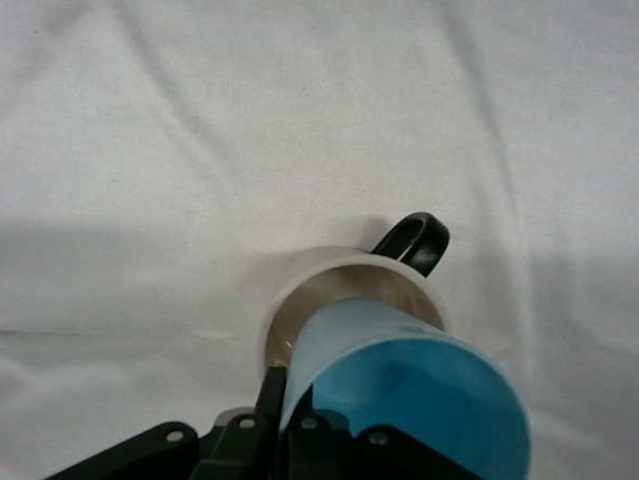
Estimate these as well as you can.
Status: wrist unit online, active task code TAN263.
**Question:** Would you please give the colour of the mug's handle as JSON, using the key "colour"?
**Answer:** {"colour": "black"}

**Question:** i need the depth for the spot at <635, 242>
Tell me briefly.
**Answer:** The spot at <635, 242> sits about 0.292 meters away.

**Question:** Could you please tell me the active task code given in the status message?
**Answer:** The active task code is TAN263.

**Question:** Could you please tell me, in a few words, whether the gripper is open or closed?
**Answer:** Closed on a cup's rim

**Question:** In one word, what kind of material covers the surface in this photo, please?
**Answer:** Fabric

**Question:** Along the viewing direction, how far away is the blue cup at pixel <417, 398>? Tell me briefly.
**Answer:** Close to 0.181 meters.

